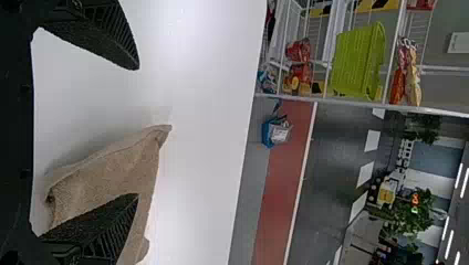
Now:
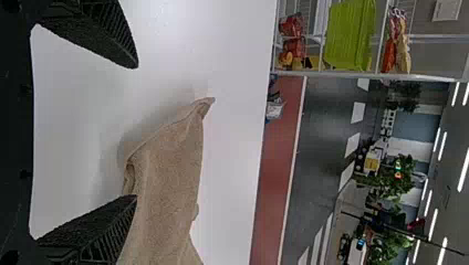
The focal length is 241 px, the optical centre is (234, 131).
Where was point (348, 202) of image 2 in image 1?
[360, 235]
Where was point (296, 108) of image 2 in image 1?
[305, 133]
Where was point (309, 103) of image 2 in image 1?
[318, 128]
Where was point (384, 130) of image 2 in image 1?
[401, 161]
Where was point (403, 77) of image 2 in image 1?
[412, 110]
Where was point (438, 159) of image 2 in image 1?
[460, 196]
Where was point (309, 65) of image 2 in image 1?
[318, 90]
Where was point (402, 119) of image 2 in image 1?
[420, 151]
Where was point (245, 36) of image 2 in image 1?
[220, 60]
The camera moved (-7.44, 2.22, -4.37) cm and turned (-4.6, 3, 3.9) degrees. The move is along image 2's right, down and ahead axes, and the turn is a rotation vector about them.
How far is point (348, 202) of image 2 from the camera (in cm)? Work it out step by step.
In image 1: (360, 235)
Lens distortion: small
Without the rotation = (360, 235) rotated by (4.6, -3, -3.9) degrees = (347, 203)
Shift in x = 347 - 348 = -1 px, too small to triangulate
Estimated depth: about 722.7 cm
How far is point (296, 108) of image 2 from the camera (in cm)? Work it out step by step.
In image 1: (305, 133)
Lens distortion: small
Without the rotation = (305, 133) rotated by (4.6, -3, -3.9) degrees = (291, 109)
Shift in x = 291 - 296 = -5 px, too small to triangulate
Estimated depth: about 288.1 cm
